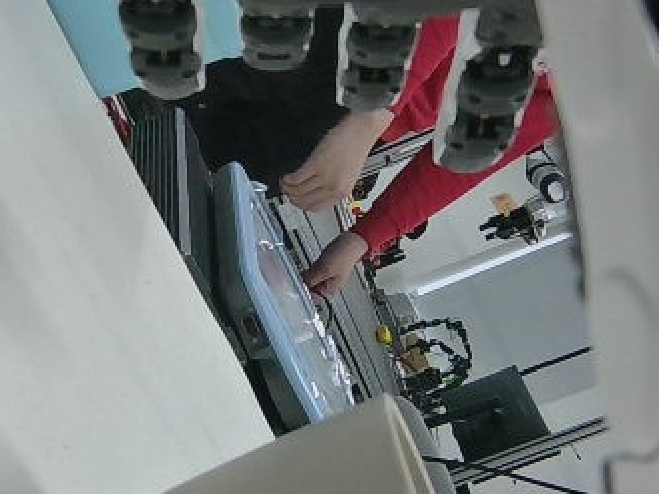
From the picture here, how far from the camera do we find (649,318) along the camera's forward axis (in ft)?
0.258

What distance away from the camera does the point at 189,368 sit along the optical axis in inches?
18.08

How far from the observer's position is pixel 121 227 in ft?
1.423

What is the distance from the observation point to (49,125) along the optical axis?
387mm

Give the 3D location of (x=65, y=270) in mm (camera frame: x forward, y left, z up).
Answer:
(341, 98, -9)

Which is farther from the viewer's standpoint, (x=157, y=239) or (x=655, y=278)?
(x=157, y=239)

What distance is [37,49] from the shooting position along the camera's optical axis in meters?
0.411

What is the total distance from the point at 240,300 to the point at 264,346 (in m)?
0.040

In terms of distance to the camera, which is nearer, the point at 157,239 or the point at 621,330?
the point at 621,330

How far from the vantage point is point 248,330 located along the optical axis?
68.2 cm

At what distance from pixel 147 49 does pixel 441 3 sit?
10.1 cm

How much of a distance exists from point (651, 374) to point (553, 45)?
0.095 ft

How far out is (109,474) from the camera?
0.310 meters

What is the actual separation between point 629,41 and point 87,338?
29.0 centimetres

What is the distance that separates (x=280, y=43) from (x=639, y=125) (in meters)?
0.127

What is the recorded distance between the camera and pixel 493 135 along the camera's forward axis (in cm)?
16.6

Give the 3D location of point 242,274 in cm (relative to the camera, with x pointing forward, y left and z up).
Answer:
(67.4, 6.4, -2.0)

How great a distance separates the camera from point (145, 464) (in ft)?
1.140

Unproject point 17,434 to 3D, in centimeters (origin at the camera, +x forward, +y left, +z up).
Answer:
(25.6, 8.7, -5.2)

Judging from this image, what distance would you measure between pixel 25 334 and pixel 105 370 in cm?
6.1
